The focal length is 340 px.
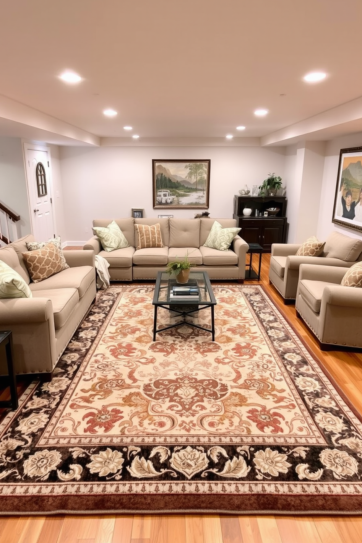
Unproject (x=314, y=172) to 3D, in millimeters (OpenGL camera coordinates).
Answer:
(2369, 1750, -6095)

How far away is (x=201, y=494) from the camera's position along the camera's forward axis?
1.87 m

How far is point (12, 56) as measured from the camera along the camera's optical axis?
88.6 inches

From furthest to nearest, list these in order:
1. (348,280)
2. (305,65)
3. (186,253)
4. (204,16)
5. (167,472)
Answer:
(186,253)
(348,280)
(305,65)
(167,472)
(204,16)

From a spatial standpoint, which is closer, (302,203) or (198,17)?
(198,17)

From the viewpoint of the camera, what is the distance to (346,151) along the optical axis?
5079mm

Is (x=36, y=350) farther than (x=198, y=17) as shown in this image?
Yes

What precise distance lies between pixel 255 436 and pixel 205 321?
179 cm

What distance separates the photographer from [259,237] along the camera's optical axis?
7394 mm

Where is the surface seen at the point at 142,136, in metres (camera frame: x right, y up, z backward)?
(-0.81, 2.81, -7.13)

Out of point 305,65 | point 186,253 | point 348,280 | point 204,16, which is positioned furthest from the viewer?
point 186,253

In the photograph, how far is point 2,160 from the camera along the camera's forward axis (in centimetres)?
578

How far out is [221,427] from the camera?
93.2 inches

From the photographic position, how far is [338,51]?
2130 millimetres

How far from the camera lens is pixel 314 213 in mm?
6321

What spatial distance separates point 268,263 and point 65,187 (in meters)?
4.83

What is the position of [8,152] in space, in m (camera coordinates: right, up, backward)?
(-2.90, 2.00, -5.75)

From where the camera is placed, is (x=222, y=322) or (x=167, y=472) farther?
(x=222, y=322)

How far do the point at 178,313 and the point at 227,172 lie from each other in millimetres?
4684

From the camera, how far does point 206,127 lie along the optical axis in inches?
224

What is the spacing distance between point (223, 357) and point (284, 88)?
251 centimetres

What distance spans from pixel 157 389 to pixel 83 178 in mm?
6207

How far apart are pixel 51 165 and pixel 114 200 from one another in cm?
153
